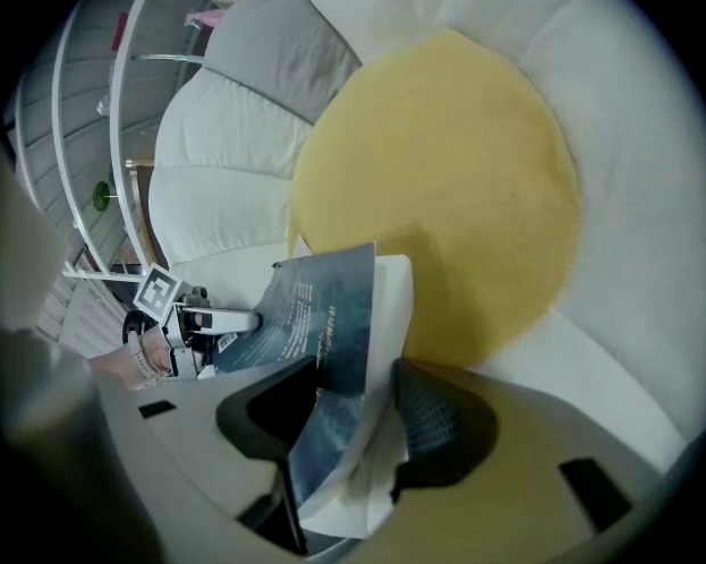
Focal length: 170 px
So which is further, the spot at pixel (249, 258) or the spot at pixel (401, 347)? spot at pixel (249, 258)
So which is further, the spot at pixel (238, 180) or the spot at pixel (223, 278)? spot at pixel (223, 278)
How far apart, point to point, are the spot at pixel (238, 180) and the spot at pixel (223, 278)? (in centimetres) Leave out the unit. 19.1
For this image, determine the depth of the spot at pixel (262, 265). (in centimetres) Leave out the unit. 31.1
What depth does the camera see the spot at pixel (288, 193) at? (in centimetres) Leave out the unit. 29.8
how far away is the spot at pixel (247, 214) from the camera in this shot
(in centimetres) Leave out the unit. 28.7
